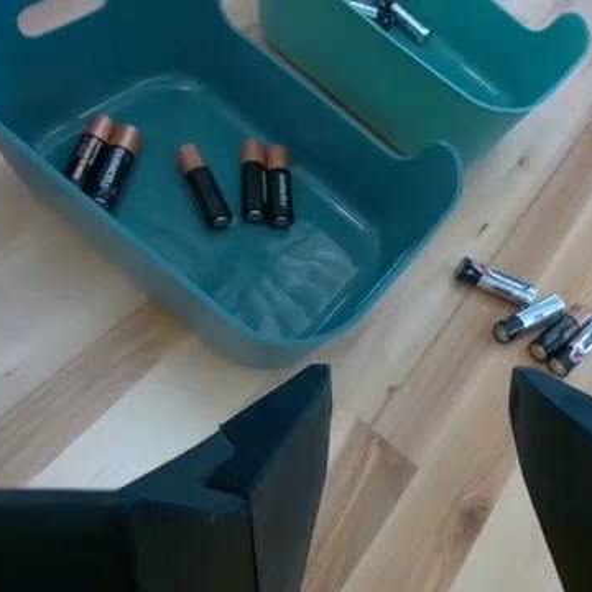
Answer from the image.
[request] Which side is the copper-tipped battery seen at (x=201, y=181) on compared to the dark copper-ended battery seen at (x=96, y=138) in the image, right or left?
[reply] right
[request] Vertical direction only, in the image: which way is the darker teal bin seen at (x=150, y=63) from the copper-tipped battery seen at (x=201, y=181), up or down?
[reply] up
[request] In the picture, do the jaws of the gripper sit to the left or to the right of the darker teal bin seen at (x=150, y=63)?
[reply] right
